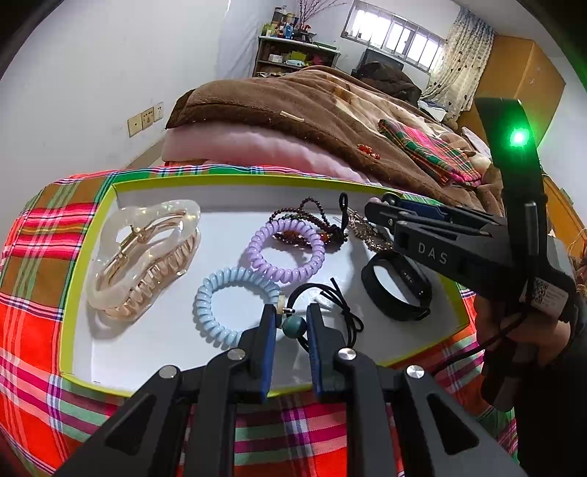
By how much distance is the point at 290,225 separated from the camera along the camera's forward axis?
0.17 metres

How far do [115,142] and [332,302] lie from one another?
1.04 meters

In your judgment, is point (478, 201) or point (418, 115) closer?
point (478, 201)

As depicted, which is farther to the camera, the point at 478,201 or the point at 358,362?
the point at 478,201

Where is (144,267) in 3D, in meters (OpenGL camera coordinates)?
(-0.080, -0.008, -0.105)

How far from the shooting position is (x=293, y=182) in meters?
0.18

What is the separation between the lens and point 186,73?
33.83 inches

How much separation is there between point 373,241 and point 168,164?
409 millimetres

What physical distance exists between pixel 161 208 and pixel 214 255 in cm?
5.1

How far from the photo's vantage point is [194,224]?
0.13 m

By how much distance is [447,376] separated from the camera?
0.438 ft

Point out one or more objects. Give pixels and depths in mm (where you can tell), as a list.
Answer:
- blue coil tie (223, 304)
- teal bead (294, 326): 114 mm
- black wristband (396, 286): 177 mm
- purple coil tie (286, 250)
- dark bead bracelet (312, 217)

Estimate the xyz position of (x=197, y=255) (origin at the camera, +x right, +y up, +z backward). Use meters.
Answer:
(-0.067, -0.002, -0.154)

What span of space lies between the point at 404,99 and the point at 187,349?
237.4 centimetres

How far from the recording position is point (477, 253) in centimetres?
7.8

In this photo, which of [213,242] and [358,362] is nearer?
[358,362]

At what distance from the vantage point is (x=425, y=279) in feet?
0.54

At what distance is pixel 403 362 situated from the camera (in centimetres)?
13.6
